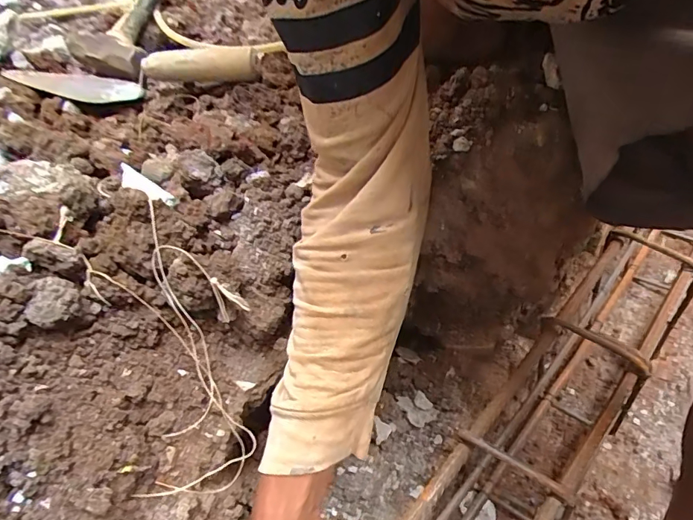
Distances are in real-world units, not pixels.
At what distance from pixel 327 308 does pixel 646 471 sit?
53.5 centimetres

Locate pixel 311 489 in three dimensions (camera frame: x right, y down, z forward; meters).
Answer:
(-0.024, 0.166, 0.329)

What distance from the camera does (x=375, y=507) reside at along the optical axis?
0.463 m

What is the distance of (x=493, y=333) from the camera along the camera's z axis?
52.2cm

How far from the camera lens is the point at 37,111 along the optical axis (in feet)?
1.906

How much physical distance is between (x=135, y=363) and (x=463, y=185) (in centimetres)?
32.2

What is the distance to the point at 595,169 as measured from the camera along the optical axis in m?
0.373

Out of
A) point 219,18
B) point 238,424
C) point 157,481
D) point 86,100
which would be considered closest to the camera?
point 157,481

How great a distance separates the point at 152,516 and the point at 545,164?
0.450m

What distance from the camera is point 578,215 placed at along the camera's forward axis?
45.6 centimetres

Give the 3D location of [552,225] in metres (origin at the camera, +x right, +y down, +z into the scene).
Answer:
(0.209, -0.035, 0.451)

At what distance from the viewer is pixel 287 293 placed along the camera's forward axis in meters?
0.416

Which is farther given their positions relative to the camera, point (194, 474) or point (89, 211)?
point (89, 211)

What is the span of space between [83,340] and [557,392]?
1.897ft

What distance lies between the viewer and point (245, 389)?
0.412m

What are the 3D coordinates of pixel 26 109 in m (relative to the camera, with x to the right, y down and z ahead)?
(-0.353, -0.166, 0.586)

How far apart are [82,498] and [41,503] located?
0.076 feet

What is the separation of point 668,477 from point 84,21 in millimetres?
1194

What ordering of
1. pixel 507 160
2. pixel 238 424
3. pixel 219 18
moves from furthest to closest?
1. pixel 219 18
2. pixel 507 160
3. pixel 238 424

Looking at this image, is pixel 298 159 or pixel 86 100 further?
pixel 86 100

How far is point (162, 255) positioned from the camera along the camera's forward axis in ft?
1.217

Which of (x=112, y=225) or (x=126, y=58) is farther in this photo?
(x=126, y=58)

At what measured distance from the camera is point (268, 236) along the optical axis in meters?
0.400
